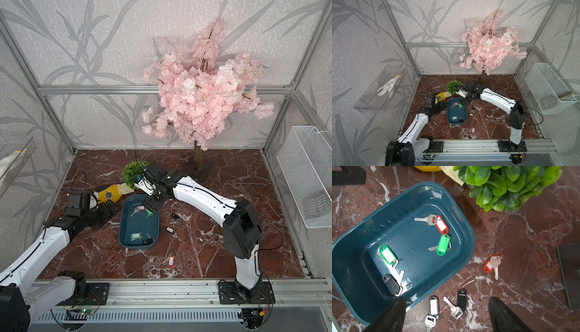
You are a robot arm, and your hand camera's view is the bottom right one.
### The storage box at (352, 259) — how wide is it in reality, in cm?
around 16.6 cm

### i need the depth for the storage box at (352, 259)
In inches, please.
around 8.8 in

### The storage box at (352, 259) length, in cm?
around 24.6 cm

